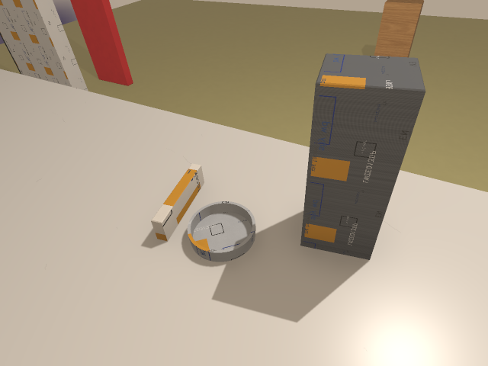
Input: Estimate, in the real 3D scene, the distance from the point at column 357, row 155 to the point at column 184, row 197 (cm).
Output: 20.2 cm
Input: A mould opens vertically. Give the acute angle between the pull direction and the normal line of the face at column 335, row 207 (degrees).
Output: 90°
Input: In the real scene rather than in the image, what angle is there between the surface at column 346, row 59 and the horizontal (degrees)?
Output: 0°
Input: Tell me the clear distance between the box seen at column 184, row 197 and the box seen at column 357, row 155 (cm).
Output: 13.8 cm
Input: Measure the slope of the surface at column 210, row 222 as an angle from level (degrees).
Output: 0°
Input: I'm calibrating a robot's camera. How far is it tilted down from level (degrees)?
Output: 41°
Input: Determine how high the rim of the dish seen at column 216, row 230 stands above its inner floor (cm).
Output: 1.4 cm
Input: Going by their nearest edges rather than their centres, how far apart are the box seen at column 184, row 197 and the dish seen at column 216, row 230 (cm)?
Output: 1.8 cm
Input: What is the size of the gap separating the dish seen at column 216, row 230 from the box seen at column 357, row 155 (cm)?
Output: 4.8 cm
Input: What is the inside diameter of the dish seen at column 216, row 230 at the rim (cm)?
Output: 6.6 cm
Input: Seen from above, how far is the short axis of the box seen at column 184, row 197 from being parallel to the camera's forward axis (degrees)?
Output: 72°
